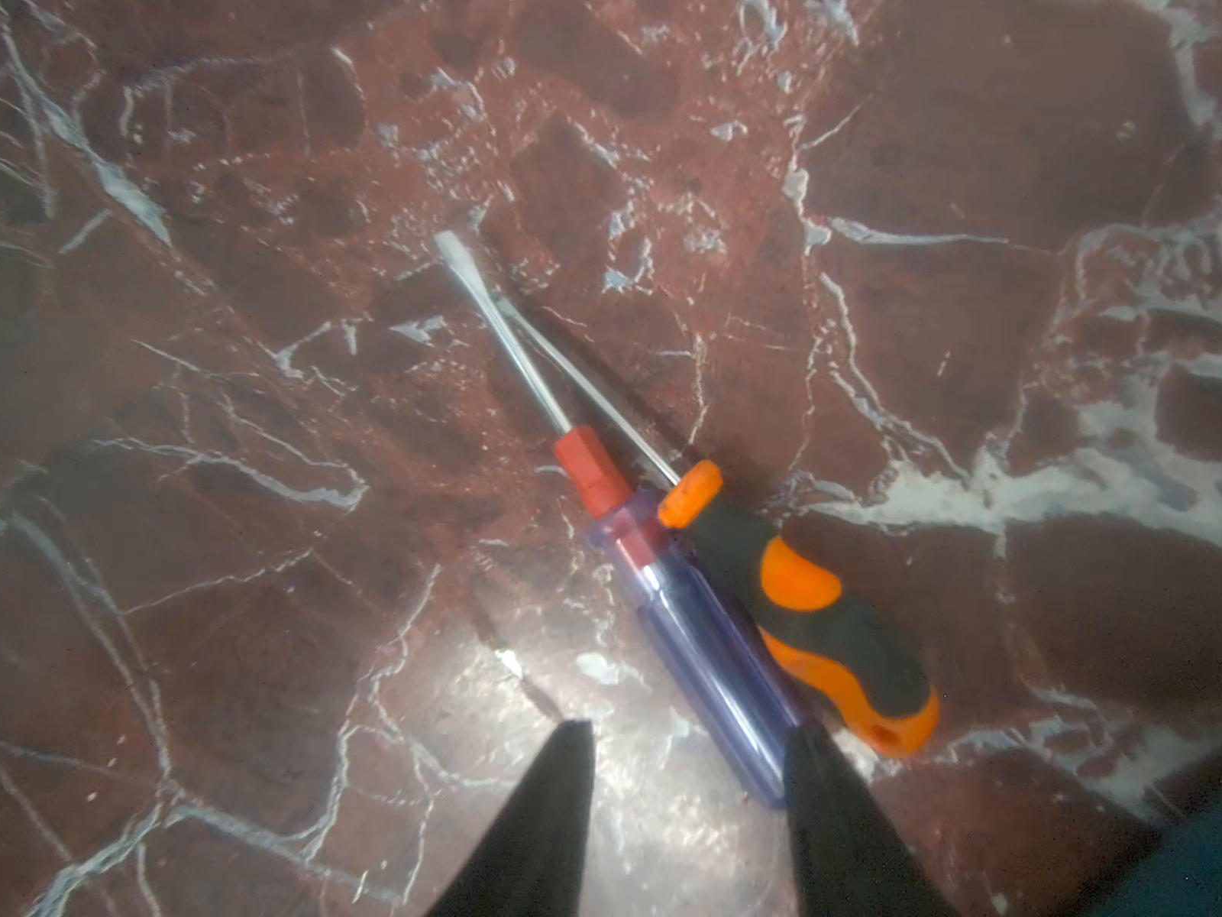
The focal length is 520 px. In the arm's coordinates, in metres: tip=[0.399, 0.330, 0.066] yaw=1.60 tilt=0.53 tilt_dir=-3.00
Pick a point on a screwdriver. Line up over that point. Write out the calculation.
Screwdriver: pixel (706, 641)
Where the gripper would land: (698, 682)
Offset right in the image ≈ 0.002 m
Offset up in the image ≈ 0.009 m
Image right, in the arm's axes = (cos(yaw), sin(yaw)) = (cos(1.60), sin(1.60)) = (-0.029, 1.000)
Image up, in the arm's axes = (-sin(yaw), cos(yaw)) = (-1.000, -0.029)
Move = offset right · image right + offset up · image up = 0.002 · (-0.029, 1.000) + 0.009 · (-1.000, -0.029) = (-0.009, 0.002) m
Goal = tip + move = (0.399, 0.330) + (-0.009, 0.002) = (0.390, 0.332) m
Distance to move = √((-0.009)² + 0.002²) = 0.009 m
Lined up before the move (within 0.02 m)? 0.009 < 0.02, so yes
